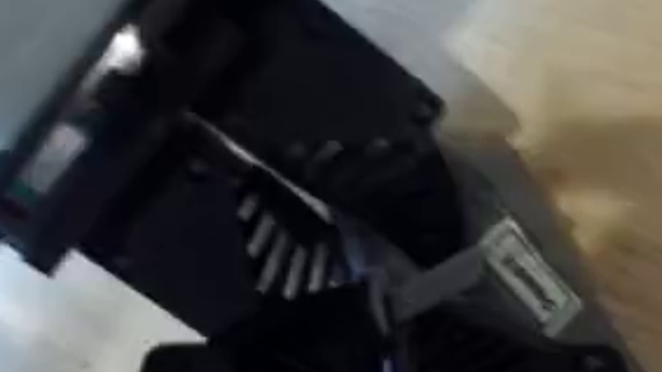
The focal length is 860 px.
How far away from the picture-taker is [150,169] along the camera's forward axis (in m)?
0.20

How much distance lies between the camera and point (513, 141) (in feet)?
1.04

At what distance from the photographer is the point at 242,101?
0.649ft

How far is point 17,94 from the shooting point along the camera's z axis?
6.85 inches

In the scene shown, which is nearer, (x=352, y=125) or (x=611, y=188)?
(x=352, y=125)

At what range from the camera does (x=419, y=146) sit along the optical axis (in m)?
0.21

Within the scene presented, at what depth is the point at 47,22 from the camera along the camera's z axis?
16.6 cm

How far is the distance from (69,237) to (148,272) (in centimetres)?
2.1

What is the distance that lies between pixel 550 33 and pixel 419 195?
124 mm

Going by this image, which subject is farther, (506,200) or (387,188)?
(506,200)

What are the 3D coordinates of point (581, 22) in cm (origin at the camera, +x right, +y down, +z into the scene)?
(9.1, -5.9, 31.0)

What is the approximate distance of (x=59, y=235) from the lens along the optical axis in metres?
0.19

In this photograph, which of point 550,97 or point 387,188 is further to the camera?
point 550,97

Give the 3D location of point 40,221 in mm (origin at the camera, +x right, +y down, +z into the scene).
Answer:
(-63, 8, 189)

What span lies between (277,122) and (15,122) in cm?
5.6

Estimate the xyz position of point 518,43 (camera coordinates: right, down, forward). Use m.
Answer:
(0.069, -0.053, 0.317)

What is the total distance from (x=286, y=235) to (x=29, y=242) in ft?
0.20

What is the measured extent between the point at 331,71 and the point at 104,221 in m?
0.06

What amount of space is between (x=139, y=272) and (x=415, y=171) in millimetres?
72

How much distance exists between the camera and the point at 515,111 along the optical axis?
1.039ft

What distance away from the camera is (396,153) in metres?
0.21
